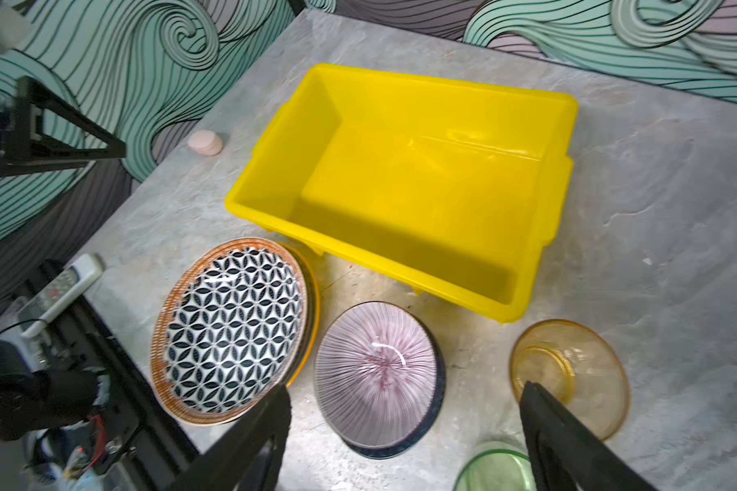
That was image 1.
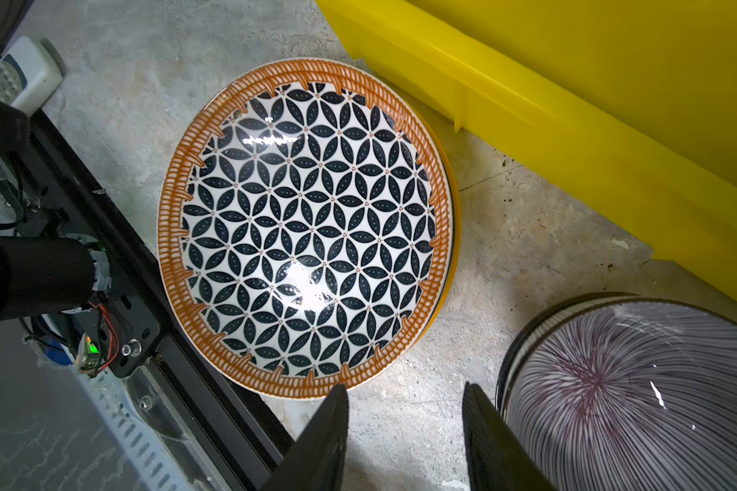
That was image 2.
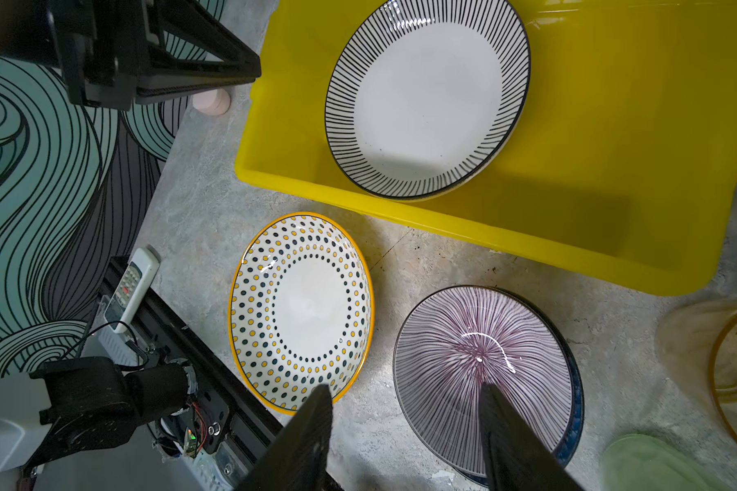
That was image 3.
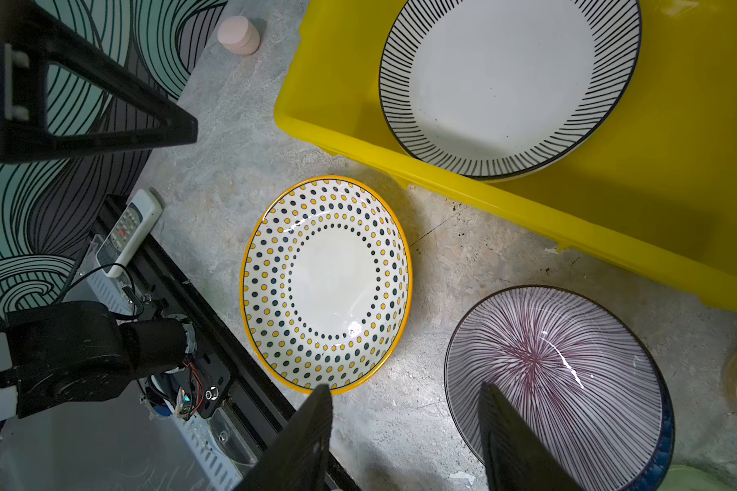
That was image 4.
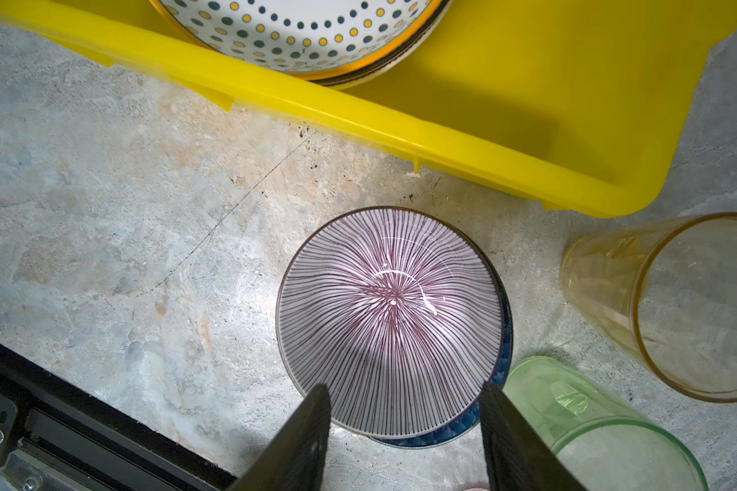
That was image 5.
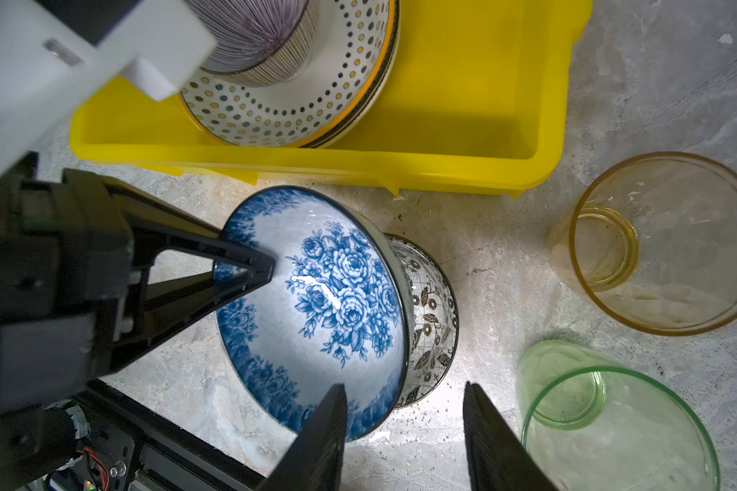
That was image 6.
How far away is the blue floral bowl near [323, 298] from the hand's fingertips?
9.9cm
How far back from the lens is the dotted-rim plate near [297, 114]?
24.7cm
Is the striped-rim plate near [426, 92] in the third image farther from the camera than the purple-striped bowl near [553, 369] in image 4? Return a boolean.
True
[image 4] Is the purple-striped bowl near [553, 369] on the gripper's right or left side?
Right
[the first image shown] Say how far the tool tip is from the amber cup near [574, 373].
27.1cm
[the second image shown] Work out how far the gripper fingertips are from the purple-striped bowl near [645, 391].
14.2cm
